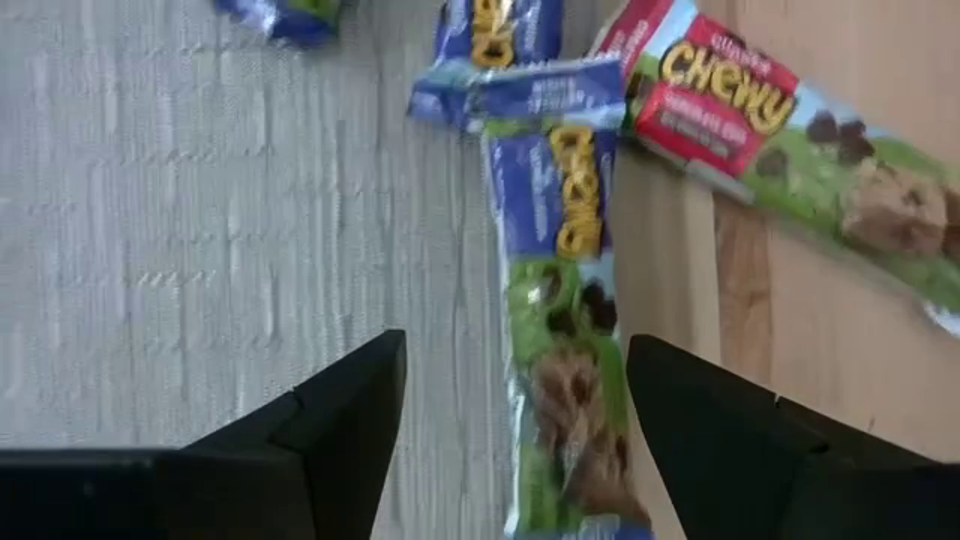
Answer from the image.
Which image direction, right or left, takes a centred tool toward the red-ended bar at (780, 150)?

right

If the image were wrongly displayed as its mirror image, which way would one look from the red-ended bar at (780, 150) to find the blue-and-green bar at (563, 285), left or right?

right

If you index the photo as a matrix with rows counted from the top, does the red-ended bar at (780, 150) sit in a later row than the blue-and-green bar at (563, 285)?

no

